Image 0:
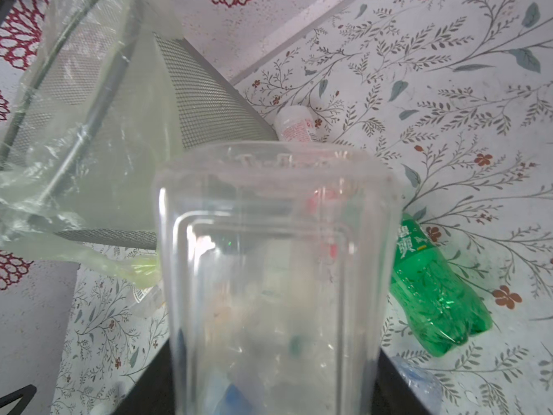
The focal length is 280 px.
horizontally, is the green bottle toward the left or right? Right
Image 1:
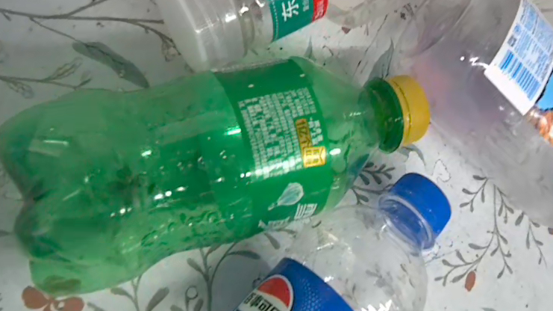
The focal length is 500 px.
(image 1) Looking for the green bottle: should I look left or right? Left
